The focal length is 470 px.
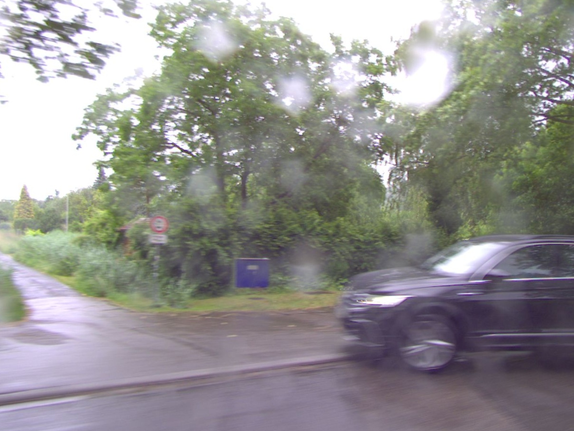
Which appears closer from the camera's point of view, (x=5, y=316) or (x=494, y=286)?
(x=494, y=286)

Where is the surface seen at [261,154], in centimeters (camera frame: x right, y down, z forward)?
(-122, -277, 2262)

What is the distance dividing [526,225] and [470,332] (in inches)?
1203

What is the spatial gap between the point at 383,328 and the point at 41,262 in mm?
27693

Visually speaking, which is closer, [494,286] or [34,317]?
[494,286]

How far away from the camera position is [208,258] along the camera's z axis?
729 inches

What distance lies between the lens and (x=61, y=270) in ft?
84.7

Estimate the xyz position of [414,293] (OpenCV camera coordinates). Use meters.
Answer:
(1.52, 0.88, 5.44)

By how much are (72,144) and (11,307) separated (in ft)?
44.9

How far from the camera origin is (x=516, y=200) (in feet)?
112

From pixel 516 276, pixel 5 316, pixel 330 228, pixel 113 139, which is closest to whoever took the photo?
pixel 516 276

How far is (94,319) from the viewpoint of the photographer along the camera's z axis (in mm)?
12789

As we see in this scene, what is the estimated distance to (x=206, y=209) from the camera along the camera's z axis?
18.6 metres

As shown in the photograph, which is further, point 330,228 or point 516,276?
point 330,228

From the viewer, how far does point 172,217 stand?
1914 centimetres

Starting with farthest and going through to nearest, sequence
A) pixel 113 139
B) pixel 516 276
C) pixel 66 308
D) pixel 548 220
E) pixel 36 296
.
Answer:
pixel 548 220 > pixel 113 139 > pixel 36 296 > pixel 66 308 > pixel 516 276

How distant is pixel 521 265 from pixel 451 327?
141 cm

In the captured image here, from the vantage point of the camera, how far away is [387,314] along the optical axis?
5702 mm

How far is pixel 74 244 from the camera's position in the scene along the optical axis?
28.2 meters

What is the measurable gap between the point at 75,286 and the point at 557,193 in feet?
106

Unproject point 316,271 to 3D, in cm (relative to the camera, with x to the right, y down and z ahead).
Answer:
(132, 242, 2079)

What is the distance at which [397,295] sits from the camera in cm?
546

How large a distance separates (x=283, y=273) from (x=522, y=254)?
1389cm
